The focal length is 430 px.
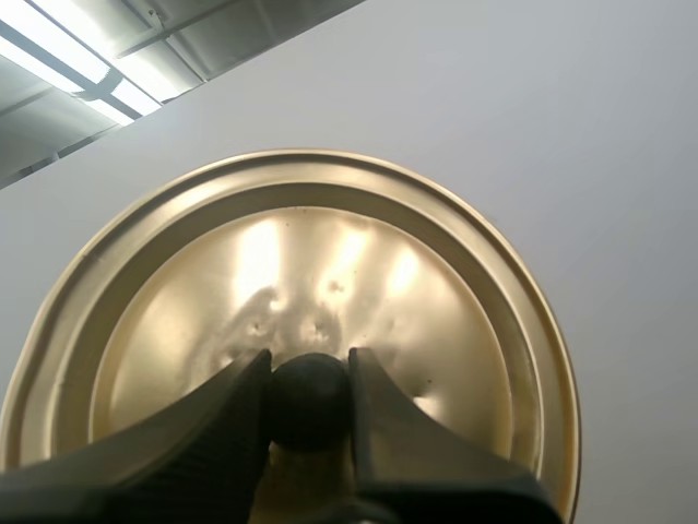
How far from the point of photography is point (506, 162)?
309mm

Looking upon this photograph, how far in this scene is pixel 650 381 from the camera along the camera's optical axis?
0.817ft

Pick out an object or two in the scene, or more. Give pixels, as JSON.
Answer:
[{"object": "lid", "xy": [317, 296]}]

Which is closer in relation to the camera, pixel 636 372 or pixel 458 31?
pixel 636 372

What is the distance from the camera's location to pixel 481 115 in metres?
0.321

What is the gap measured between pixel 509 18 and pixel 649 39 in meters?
0.111

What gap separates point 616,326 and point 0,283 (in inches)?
16.78

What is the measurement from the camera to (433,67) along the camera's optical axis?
0.335 metres

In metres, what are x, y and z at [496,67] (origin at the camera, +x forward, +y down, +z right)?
(0.331, -0.154, 0.117)

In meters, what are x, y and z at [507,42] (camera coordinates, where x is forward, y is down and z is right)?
(0.336, -0.177, 0.127)

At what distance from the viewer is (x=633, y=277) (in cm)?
27.5

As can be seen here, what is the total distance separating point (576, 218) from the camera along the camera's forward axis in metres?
0.292

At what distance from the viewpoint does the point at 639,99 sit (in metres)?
0.318

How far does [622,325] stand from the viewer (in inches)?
10.40

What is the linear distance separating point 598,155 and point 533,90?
2.77 inches

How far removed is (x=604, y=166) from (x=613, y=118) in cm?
4.3

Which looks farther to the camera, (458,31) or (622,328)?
(458,31)
